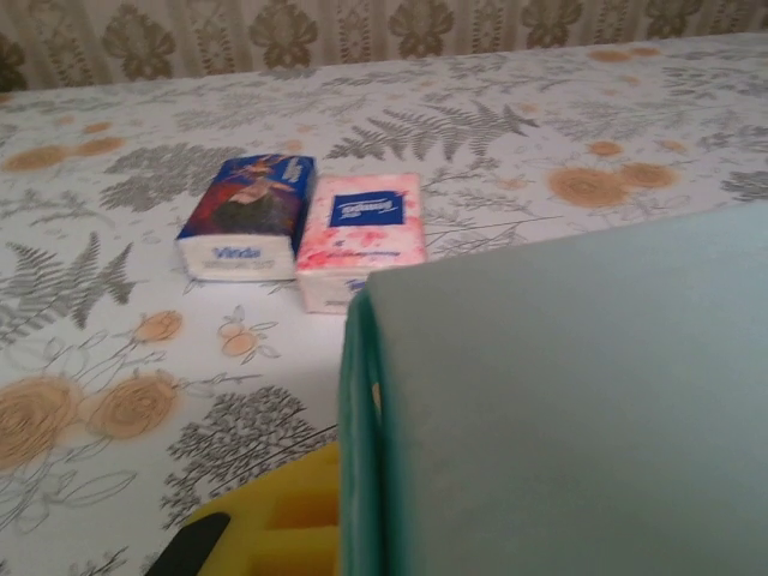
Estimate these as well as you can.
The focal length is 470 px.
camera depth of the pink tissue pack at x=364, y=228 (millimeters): 197
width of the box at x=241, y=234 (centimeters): 5
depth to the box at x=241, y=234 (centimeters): 20
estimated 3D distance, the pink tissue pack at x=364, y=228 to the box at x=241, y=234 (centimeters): 5
